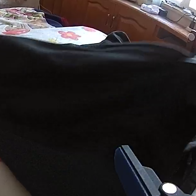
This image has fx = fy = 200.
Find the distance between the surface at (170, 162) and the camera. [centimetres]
20.5 centimetres
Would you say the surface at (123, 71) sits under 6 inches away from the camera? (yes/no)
no
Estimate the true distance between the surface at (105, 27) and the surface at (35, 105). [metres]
1.481 metres
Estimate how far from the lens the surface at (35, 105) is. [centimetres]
20.7 centimetres
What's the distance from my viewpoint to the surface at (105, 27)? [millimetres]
1560 millimetres
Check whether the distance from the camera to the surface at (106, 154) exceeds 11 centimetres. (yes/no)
yes
